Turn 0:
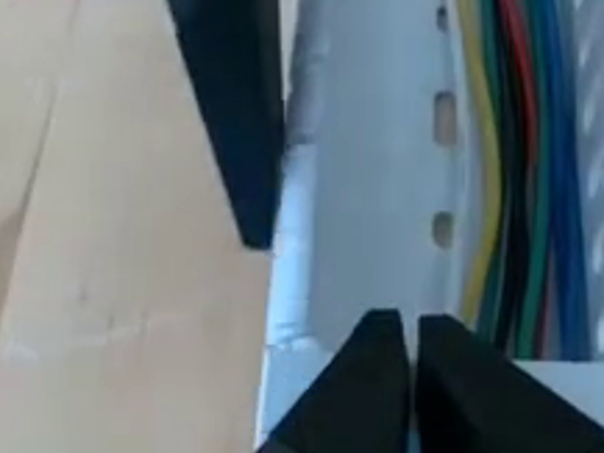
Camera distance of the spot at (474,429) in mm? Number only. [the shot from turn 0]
78
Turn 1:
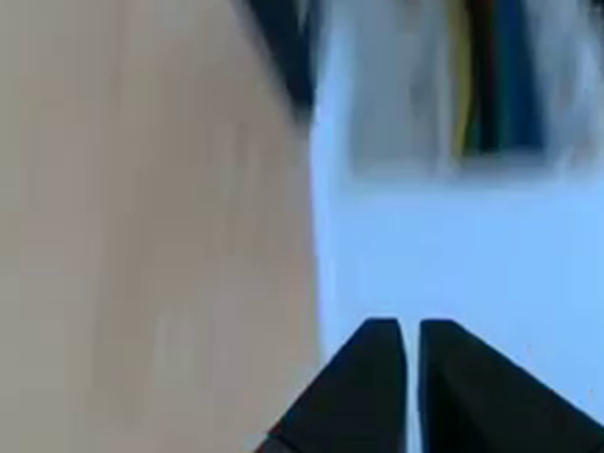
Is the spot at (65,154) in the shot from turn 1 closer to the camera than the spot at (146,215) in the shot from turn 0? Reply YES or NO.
NO.
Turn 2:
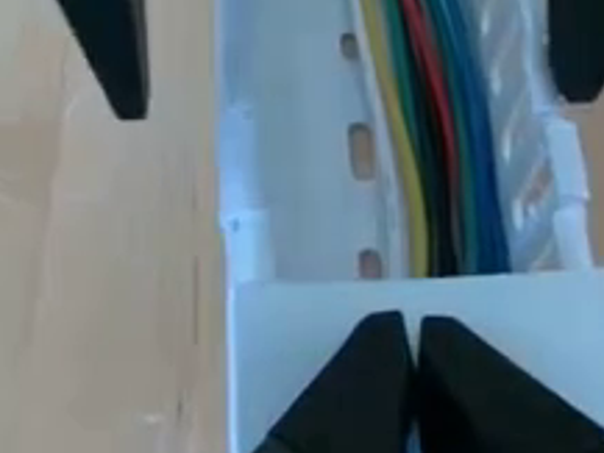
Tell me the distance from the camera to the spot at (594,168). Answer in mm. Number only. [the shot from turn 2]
165
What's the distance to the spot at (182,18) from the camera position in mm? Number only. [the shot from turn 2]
176
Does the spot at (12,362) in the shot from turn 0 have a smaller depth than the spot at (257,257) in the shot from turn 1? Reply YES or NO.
YES.
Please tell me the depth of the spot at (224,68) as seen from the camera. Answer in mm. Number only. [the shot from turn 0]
114
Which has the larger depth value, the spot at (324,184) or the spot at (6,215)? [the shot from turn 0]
spot at (6,215)
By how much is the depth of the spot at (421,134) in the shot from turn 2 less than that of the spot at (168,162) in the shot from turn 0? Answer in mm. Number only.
32
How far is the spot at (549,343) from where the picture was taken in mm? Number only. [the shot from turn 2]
107
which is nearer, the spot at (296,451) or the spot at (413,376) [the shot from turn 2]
spot at (296,451)
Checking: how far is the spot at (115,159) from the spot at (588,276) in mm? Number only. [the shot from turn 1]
104
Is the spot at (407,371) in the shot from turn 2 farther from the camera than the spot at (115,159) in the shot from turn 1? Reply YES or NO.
NO.
